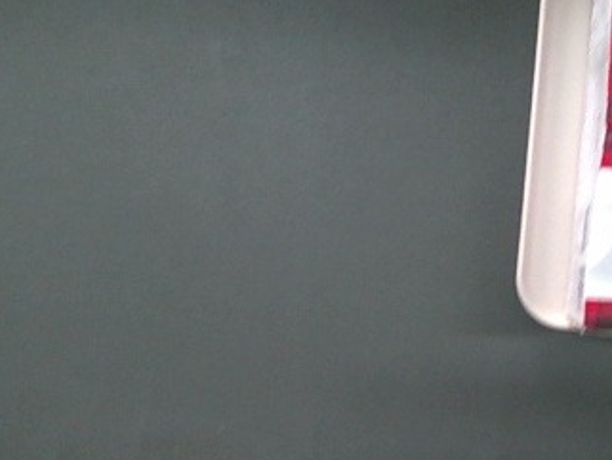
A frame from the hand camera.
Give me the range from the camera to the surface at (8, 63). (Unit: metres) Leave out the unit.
0.556

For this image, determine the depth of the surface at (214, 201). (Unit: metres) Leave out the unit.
0.536

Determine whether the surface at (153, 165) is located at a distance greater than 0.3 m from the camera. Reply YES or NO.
YES.

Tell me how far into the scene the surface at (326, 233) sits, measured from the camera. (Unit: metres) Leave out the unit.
0.524

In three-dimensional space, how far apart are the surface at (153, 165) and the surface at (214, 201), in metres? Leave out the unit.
0.049

